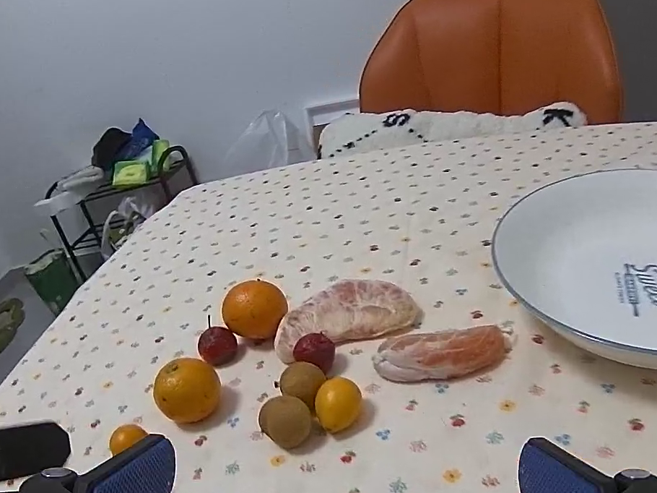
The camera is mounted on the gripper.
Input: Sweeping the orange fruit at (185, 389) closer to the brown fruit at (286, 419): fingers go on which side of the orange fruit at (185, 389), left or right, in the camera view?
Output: left
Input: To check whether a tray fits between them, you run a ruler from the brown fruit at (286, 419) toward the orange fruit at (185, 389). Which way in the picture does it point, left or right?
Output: left
